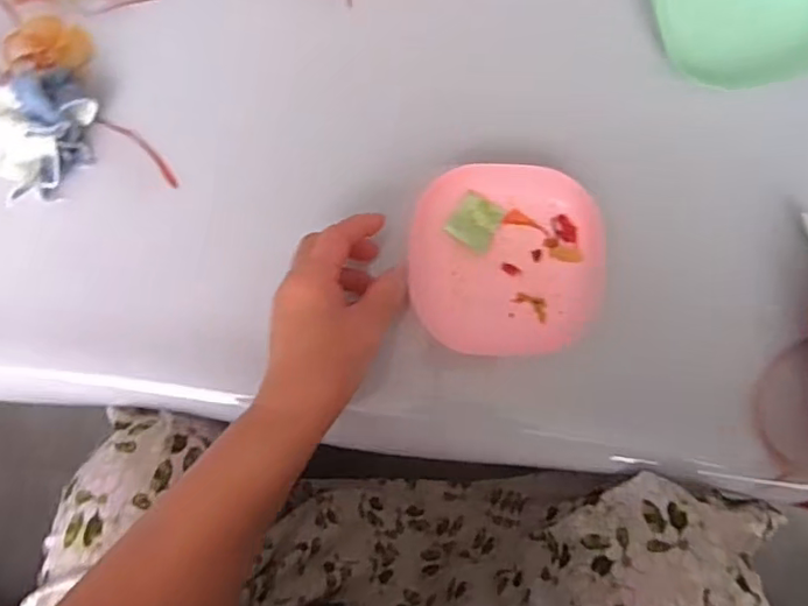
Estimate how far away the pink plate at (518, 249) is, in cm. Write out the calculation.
Endpoints: (407, 256), (605, 256)
Actual span ~ 13.6 cm
Span in the image = 605 - 407 = 198 px
Focal length ~ 660 px
Depth = focal length * actual span / span in the image = 660 * 13.6 / 198 = 45.3 cm
